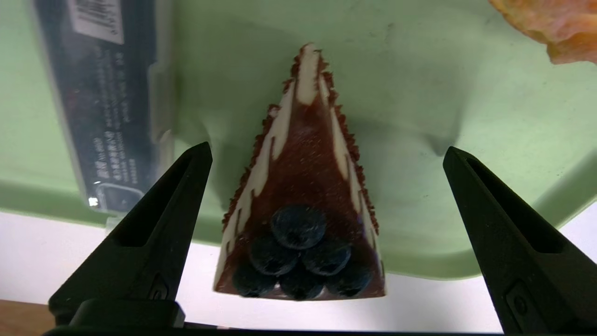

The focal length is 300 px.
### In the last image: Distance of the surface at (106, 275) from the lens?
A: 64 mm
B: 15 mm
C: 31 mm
A

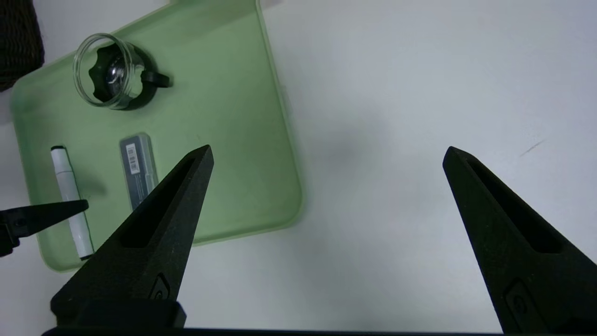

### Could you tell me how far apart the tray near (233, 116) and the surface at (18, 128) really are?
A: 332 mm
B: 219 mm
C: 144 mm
A

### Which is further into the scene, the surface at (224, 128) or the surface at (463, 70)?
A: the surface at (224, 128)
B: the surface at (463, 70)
A

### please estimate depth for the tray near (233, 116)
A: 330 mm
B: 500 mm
A

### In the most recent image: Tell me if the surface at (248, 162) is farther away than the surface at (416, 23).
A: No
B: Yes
B

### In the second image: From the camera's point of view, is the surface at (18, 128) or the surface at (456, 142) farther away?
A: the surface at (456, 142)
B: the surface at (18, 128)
B

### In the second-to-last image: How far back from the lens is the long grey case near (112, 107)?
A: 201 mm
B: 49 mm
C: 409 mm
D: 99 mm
D

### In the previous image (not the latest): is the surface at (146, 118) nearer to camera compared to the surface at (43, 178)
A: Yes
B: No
A

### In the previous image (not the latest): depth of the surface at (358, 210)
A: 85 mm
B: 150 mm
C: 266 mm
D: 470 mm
A

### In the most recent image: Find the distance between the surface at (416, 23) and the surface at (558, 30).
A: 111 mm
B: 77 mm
A

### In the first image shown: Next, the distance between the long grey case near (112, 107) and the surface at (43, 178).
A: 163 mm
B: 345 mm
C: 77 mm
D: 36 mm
C

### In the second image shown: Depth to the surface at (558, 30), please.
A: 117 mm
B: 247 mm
B

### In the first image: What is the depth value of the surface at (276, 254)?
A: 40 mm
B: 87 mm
B

